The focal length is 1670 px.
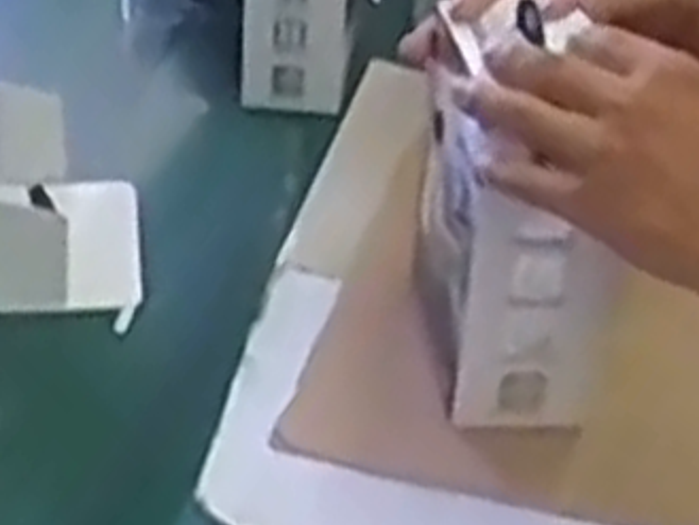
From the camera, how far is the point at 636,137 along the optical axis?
70.2cm

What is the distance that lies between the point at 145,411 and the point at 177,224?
0.162 meters

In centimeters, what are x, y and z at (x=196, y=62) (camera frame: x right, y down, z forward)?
(-12.3, -16.0, 133.3)

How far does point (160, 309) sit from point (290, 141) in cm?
28.9

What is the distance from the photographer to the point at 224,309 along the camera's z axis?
925 millimetres

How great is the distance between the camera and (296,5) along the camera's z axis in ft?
3.766

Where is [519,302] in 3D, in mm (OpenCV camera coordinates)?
(81, 19, 812)

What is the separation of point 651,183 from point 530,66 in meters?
0.084

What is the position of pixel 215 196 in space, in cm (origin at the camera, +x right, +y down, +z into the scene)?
(-8.4, -4.1, 104.3)

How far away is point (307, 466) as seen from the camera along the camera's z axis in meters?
0.812

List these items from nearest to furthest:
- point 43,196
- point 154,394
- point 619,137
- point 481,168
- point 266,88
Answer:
1. point 619,137
2. point 481,168
3. point 154,394
4. point 43,196
5. point 266,88

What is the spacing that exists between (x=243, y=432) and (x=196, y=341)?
0.302 feet

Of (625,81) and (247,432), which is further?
(247,432)

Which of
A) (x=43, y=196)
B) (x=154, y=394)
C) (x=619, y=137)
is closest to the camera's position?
(x=619, y=137)

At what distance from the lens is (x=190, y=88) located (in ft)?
4.399

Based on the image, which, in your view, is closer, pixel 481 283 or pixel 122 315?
pixel 481 283

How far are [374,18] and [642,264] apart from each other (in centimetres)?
66.3

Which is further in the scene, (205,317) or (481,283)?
(205,317)

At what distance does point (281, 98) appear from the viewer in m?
1.185

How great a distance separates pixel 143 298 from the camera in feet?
3.100

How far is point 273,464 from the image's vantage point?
0.812 m

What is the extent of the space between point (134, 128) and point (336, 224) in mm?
462

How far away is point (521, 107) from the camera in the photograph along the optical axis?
2.447ft
